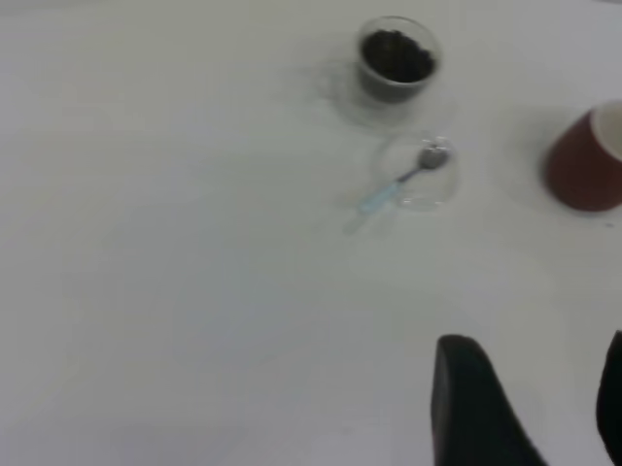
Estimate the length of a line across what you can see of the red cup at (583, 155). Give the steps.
True span ≈ 9.4 cm
Edges: (583, 116), (583, 210)
Apparent span = 210 − 116 = 94 px
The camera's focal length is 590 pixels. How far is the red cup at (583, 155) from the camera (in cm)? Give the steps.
Distance from the camera = focal length × true span ÷ apparent span = 590 × 9.4 ÷ 94 = 59.0 cm
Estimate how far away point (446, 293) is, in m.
0.540
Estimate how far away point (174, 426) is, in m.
0.460
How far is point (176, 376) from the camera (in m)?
0.475
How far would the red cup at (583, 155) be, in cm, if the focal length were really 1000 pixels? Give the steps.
Distance from the camera = focal length × true span ÷ apparent span = 1000 × 9.4 ÷ 94 = 100.0 cm
